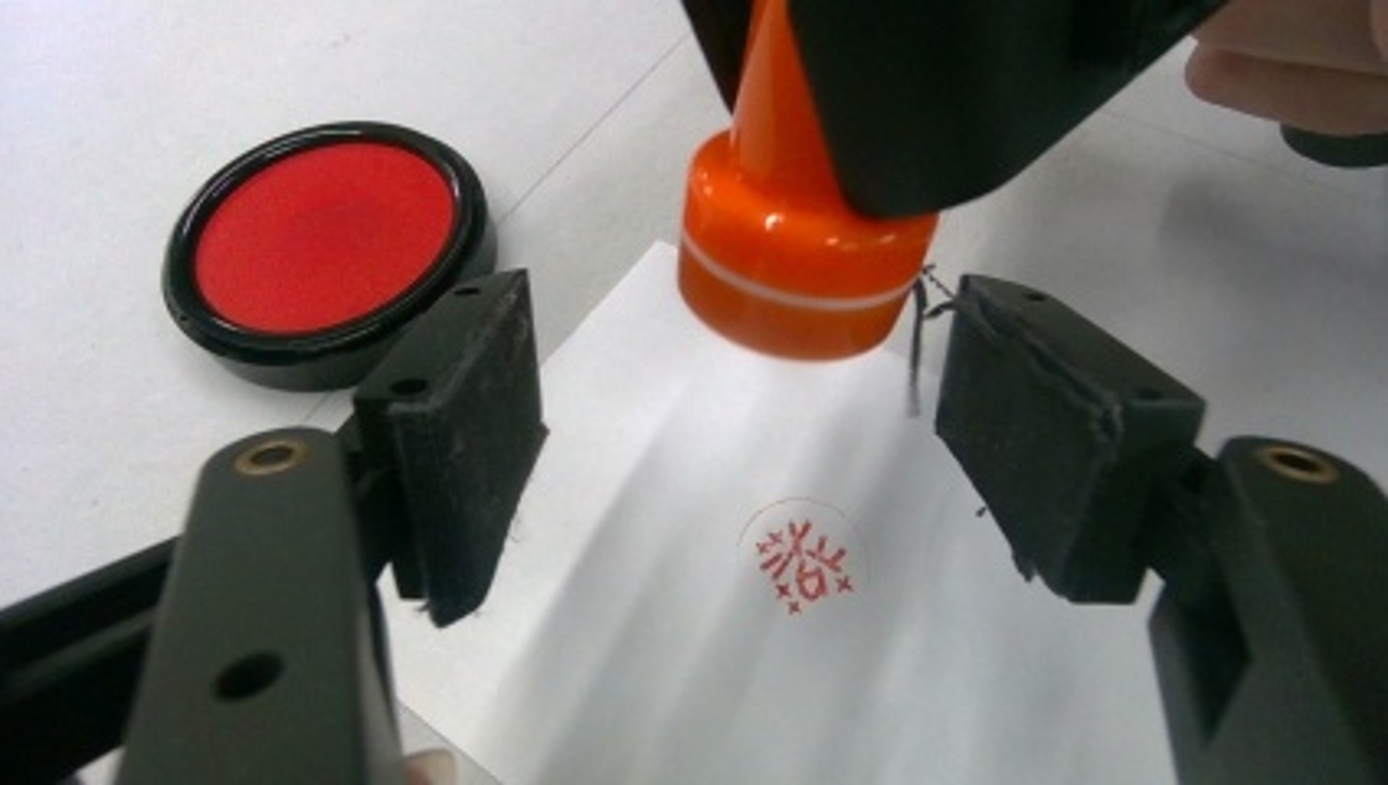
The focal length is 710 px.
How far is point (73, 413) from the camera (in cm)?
14.6
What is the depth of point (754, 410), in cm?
14.5
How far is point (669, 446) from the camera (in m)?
0.141
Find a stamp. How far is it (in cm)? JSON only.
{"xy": [793, 246], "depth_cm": 6.9}
